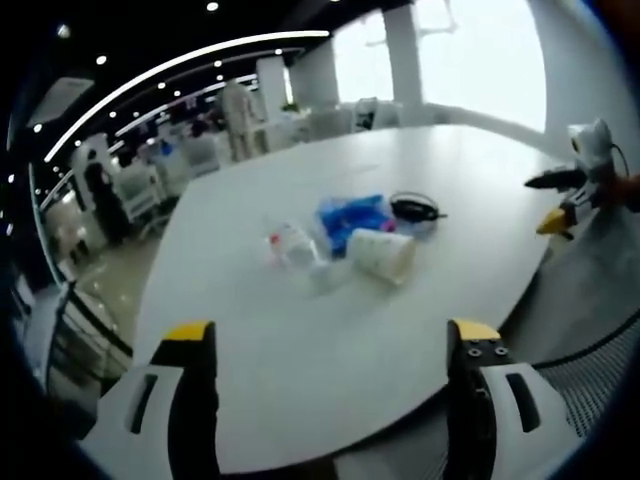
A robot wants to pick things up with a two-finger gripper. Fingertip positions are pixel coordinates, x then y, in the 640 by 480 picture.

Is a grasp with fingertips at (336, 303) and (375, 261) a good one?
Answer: No

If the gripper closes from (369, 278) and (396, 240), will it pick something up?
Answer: Yes

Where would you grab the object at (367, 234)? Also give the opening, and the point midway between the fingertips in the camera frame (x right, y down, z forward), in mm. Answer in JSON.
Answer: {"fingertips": [[381, 278], [417, 246]], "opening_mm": 84, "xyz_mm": [98, 35, 275]}

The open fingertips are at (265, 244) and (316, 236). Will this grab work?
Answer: Yes

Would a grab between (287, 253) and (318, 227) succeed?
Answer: No

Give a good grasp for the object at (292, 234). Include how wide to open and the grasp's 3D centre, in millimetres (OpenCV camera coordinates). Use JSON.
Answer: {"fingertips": [[264, 253], [309, 233]], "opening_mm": 83, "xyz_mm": [-67, 13, 343]}

